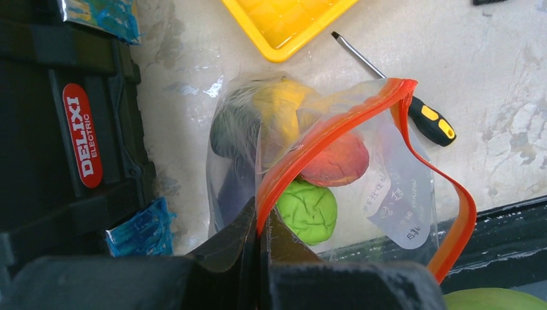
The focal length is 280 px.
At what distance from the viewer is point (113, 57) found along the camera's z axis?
0.754 ft

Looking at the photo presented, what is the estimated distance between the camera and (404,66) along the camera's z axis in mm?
347

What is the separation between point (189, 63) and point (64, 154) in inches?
7.26

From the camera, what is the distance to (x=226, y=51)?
1.101ft

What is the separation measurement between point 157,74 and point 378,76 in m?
0.273

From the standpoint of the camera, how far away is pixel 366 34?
0.338m

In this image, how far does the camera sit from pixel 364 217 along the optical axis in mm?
384

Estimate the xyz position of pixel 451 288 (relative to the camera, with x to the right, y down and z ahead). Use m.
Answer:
(0.251, 0.190, 0.397)

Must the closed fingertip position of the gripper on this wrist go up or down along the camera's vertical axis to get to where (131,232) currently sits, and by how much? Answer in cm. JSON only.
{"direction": "down", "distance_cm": 4.1}

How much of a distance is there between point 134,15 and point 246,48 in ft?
0.406

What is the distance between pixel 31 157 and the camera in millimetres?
172

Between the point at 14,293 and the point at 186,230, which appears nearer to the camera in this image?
the point at 14,293

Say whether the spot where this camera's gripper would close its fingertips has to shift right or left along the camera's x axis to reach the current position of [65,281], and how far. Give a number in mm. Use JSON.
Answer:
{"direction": "left", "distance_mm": 16}

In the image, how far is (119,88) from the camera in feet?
0.773

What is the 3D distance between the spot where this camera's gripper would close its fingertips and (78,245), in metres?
0.151

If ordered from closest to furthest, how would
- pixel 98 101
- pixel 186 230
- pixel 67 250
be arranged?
pixel 67 250, pixel 98 101, pixel 186 230

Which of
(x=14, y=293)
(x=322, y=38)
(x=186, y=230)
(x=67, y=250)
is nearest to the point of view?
(x=14, y=293)

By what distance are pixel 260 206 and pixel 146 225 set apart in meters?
0.187

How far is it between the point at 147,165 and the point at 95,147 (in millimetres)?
110

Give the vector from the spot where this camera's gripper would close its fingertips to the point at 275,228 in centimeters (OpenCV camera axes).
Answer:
(0.7, 0.1, -5.1)

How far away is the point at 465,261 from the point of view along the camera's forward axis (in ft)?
1.288

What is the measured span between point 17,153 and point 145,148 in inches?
7.44

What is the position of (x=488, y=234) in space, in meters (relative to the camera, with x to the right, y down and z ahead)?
(0.298, 0.110, 0.388)

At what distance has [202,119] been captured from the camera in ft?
1.146

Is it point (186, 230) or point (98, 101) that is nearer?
point (98, 101)

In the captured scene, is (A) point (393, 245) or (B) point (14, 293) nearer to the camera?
(B) point (14, 293)

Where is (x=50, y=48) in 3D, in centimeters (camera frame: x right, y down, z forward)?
(-14.8, -7.0, 17.9)
